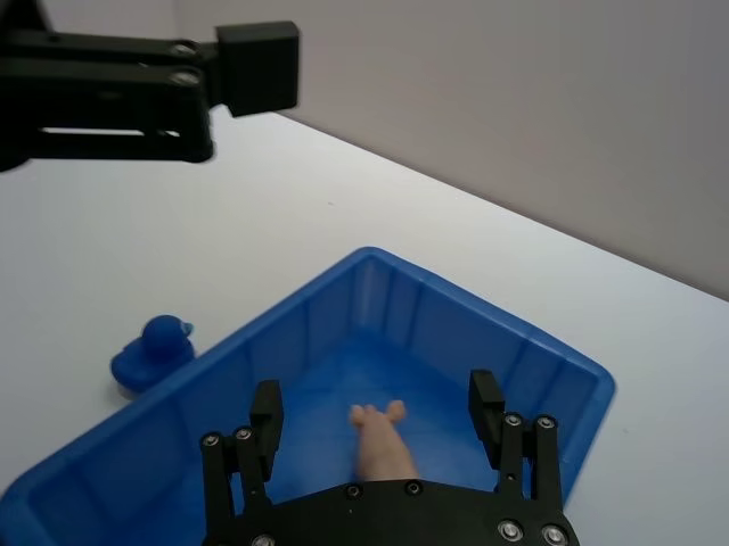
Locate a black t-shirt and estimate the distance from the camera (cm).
not visible
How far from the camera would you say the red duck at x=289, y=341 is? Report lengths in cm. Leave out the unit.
red duck not found
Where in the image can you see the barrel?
not visible
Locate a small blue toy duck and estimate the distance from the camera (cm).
x=154, y=352, 28.0 centimeters
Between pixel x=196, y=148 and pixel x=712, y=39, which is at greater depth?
pixel x=712, y=39
